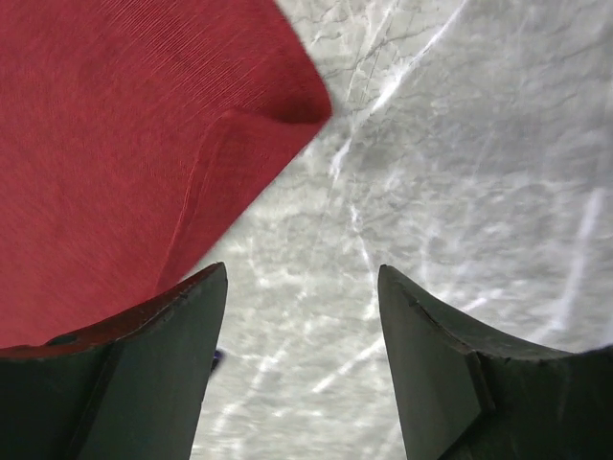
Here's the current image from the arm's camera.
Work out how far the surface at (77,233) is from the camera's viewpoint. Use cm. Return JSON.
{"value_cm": 22.6}
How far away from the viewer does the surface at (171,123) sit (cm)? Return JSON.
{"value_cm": 19.1}
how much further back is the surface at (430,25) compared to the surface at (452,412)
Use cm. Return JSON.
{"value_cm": 9.5}
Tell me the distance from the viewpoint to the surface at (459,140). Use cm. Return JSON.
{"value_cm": 19.0}
